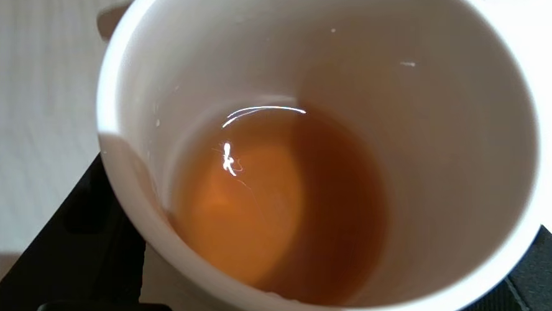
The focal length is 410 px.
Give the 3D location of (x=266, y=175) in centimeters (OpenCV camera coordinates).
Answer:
(-0.4, 0.7, 15.2)

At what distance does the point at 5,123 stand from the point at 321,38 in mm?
161

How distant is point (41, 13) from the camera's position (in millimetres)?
219

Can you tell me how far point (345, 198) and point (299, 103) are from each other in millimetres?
39

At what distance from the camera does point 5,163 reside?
0.589 ft

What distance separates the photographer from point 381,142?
14.2 centimetres

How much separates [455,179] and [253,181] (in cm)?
7.0

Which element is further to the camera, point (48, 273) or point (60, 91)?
point (60, 91)

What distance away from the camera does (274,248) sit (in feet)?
0.469

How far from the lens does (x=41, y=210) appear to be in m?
0.173

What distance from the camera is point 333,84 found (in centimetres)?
14.1

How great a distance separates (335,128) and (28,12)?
0.191 meters

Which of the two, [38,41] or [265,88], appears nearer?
[265,88]

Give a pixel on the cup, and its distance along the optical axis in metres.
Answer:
[319, 137], 0.153 metres

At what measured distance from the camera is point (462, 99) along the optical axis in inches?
4.08

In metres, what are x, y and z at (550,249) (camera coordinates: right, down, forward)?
(0.057, 0.019, 0.088)

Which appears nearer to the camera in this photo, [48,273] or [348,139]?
[48,273]

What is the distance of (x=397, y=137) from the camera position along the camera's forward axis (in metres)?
0.134
